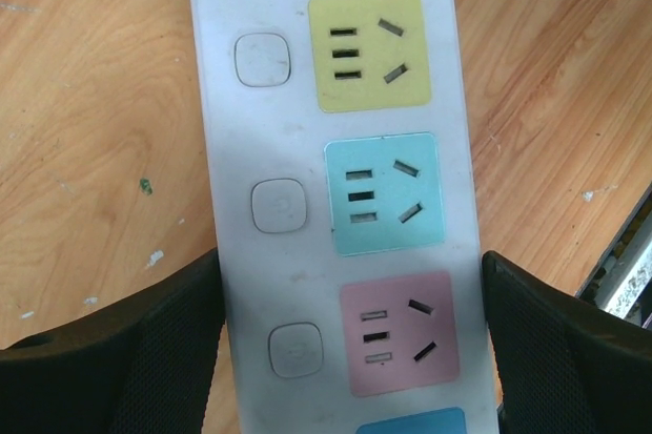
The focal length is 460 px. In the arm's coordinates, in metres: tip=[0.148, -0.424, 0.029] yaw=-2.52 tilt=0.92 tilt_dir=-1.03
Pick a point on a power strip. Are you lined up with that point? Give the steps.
Power strip: at (326, 35)
Going straight down, the gripper lands at: (359, 259)
Gap right in the picture ≈ -0.013 m
Gap up in the picture ≈ 0.065 m
Picture right, in the arm's axes = (cos(yaw), sin(yaw)) = (cos(-2.52), sin(-2.52)) = (-0.813, -0.582)
Picture up, in the arm's axes = (-sin(yaw), cos(yaw)) = (0.582, -0.813)
Move = gap right × picture right + gap up × picture up = -0.013 × (-0.813, -0.582) + 0.065 × (0.582, -0.813) = (0.048, -0.045) m
Target = tip + move = (0.148, -0.424) + (0.048, -0.045) = (0.196, -0.469) m
Length of the move = √(0.048² + (-0.045)²) = 0.066 m
Lined up (within 0.02 m)? 0.066 ≥ 0.02, so no
